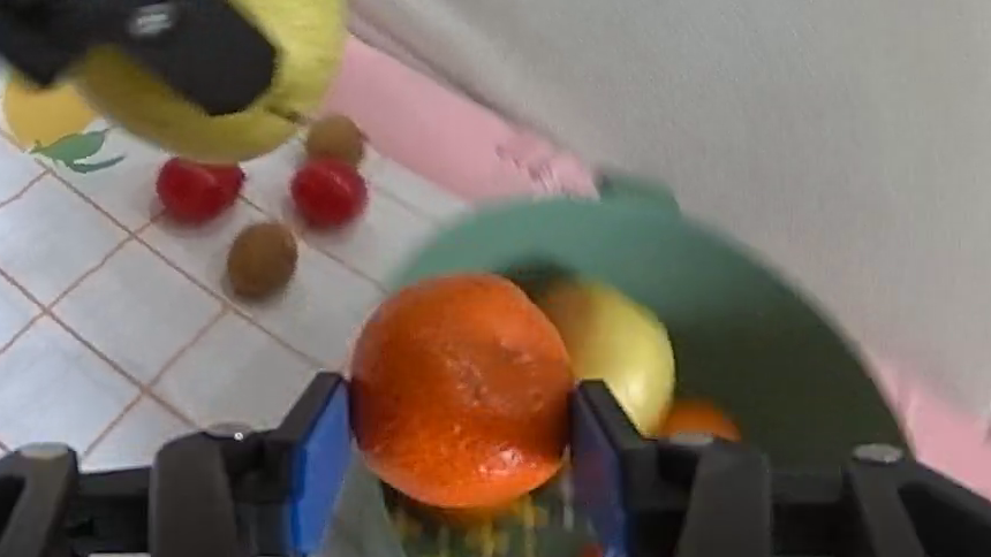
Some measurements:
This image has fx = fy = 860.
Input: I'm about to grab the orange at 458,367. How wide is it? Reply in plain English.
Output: The orange at 458,367 has a width of 3.5 centimetres.
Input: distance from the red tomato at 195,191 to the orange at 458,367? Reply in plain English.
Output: The orange at 458,367 lies at a distance from the red tomato at 195,191 of about 21.3 centimetres.
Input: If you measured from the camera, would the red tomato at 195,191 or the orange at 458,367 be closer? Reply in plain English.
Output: In the comparison between the red tomato at 195,191 and the orange at 458,367, the closer to the camera is the orange.
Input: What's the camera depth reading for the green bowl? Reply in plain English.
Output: The range from the camera to the green bowl is 30.8 centimetres.
